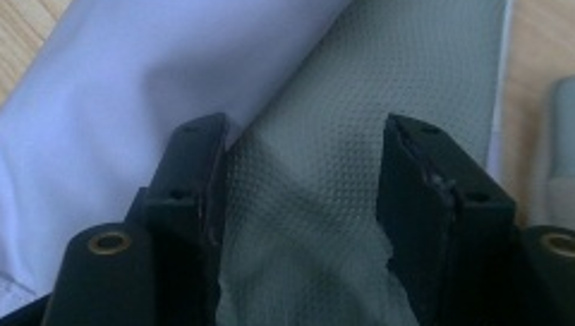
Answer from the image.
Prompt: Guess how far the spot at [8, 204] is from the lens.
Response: 0.091 metres

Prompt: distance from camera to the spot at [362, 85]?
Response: 0.115 metres

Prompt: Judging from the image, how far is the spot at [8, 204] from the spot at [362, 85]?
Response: 0.075 metres

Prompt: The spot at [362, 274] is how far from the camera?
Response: 0.102 metres

